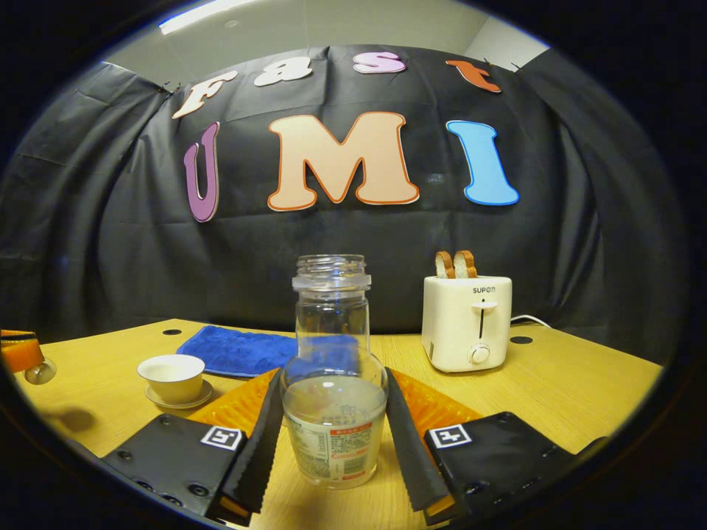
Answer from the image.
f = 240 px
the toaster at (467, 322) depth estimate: 30.3 cm
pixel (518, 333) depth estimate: 46.2 cm
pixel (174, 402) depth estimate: 16.3 cm
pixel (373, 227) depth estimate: 54.0 cm
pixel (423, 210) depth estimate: 52.6 cm
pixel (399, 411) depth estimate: 9.2 cm
